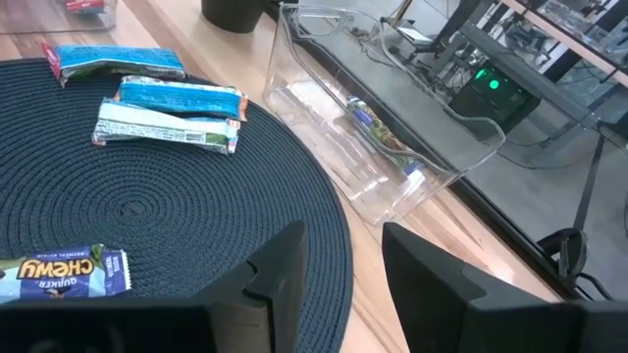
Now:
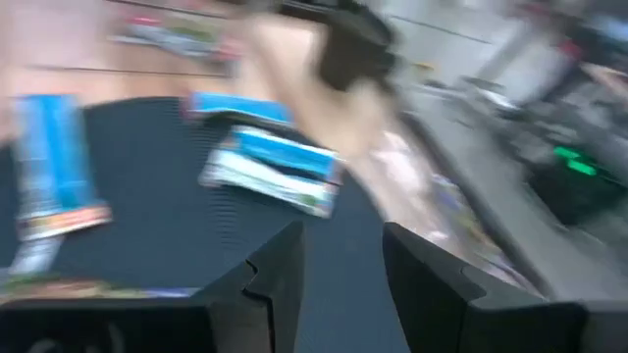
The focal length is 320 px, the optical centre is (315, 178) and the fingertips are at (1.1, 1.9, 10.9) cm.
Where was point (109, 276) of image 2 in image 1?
out of view
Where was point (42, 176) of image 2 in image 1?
out of view
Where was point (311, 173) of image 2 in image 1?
[213, 112]
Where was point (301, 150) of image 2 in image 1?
[200, 92]
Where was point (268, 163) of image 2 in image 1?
[164, 110]
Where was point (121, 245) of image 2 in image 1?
out of view
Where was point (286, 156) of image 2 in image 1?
[183, 100]
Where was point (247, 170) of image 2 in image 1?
[140, 119]
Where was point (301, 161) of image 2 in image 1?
[201, 103]
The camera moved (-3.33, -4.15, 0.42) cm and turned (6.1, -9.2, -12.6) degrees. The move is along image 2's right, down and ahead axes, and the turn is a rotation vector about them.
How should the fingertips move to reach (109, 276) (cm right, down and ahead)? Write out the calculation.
In image 1: out of view, so can't triangulate
Depth ≈ 21.7 cm
Right of the camera = (x − centre x) × depth ÷ focal length = (109 − 315) × 21.7 ÷ 320 = -14.0 cm
Down from the camera = (y − centre y) × depth ÷ focal length = (276 − 178) × 21.7 ÷ 320 = 6.6 cm
From the fingertips = (right, down, depth) − fingertips = (-14.0, 6.6, 21.7) − (1.1, 1.9, 10.9) = (-15.1, 4.7, 10.8) cm
Between the fingers? no
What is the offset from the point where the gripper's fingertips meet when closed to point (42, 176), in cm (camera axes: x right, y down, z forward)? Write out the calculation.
In image 1: out of view, so can't triangulate
Depth ≈ 22.8 cm
Right of the camera ≈ -19.7 cm
Down from the camera ≈ -0.1 cm
From the fingertips = (right, down, depth) − fingertips = (-19.7, -0.1, 22.8) − (1.1, 1.9, 10.9) = (-20.8, -2.0, 11.9) cm
Between the fingers? no
